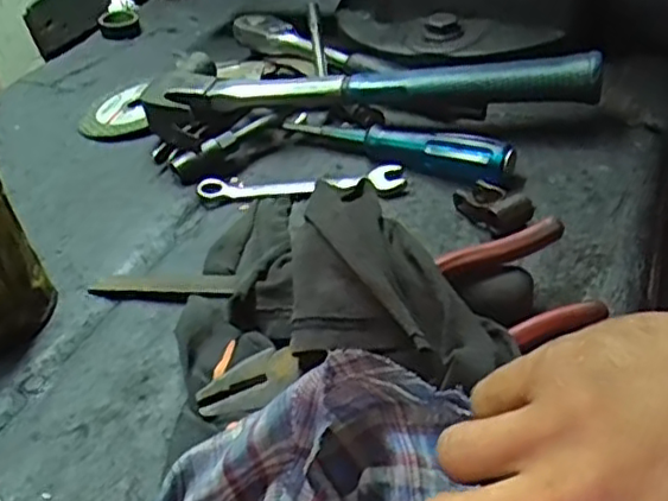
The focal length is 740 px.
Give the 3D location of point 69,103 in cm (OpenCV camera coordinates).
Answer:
(-23.7, -13.2, 67.7)

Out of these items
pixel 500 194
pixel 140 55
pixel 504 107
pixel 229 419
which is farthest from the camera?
pixel 140 55

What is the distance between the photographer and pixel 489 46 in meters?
0.589

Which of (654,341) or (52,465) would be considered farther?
(52,465)

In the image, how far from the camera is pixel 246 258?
45.3 cm

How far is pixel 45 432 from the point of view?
365mm

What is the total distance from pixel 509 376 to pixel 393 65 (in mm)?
396

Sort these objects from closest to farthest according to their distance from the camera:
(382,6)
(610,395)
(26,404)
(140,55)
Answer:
(610,395) < (26,404) < (382,6) < (140,55)

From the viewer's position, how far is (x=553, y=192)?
1.516 feet

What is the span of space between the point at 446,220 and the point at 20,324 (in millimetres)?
252

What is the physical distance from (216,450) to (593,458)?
16.2 centimetres

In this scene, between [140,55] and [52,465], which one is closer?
[52,465]

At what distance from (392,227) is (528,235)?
7.0 cm

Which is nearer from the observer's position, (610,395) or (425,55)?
(610,395)

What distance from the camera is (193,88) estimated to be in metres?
0.570

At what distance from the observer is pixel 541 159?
1.630ft

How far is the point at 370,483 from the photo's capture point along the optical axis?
0.298 metres

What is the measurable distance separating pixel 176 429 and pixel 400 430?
0.116 m

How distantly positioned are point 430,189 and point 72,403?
251 mm

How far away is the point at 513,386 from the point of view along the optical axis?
0.243 metres

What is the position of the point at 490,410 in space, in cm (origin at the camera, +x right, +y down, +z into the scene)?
(5.4, 5.5, 25.3)

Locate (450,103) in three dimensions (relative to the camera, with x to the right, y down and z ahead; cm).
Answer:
(8.3, -10.5, 52.3)

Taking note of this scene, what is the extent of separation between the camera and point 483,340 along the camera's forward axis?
0.337 m
